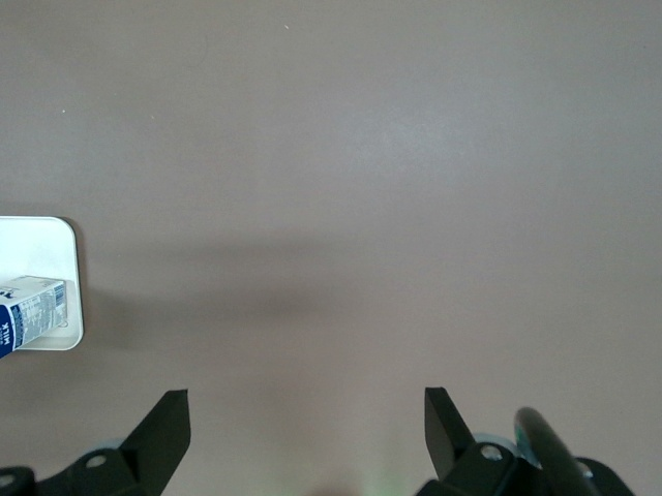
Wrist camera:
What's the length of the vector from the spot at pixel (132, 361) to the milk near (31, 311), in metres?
0.168 m

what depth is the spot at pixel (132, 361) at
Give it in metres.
0.662 m

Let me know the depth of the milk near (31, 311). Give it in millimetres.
565 mm

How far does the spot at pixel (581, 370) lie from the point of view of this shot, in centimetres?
64.3 cm

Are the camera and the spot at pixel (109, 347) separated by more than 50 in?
no

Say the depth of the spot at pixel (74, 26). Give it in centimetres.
57.9 cm

